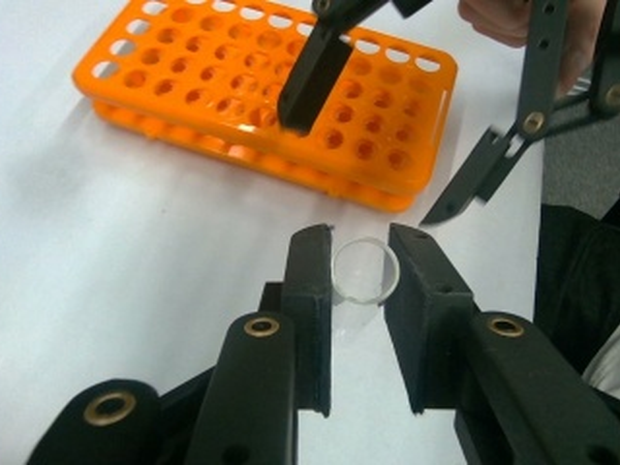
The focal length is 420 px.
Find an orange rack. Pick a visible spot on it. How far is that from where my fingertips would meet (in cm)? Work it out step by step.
Where the fingertips would meet: at (355, 260), depth ≈ 11.4 cm
Orange rack: at (181, 72), depth ≈ 28.9 cm
Ahead = object depth - fingertip depth = 28.9 - 11.4 = 17.5 cm
Right of the fingertips ≈ -10.5 cm
Down from the fingertips ≈ -11.8 cm
Distance = √(ahead² + right² + down²) = √(17.5² + (-10.5)² + (-11.8)²) = 23.6 cm
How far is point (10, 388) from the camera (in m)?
0.23
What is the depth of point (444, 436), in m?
0.24
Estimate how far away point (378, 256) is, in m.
0.10
